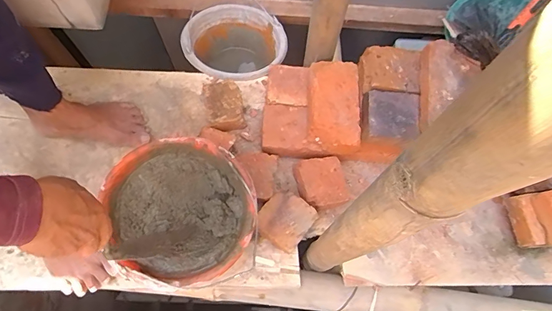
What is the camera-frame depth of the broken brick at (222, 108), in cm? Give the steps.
Edges: (224, 80), (224, 131)
Real size parallel to the image plane ~ 10.9 cm
Size in the image = 131 - 80 = 51 px
Focal length ~ 370 px
Depth = focal length * real size / size in the image = 370 * 10.9 / 51 = 79.1 cm
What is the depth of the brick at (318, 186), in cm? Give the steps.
Edges: (314, 158), (330, 208)
Real size parallel to the image plane ~ 10.6 cm
Size in the image = sqrt((330 - 314)**2 + (208 - 158)**2) = 52 px
Depth = focal length * real size / size in the image = 370 * 10.6 / 52 = 75.4 cm
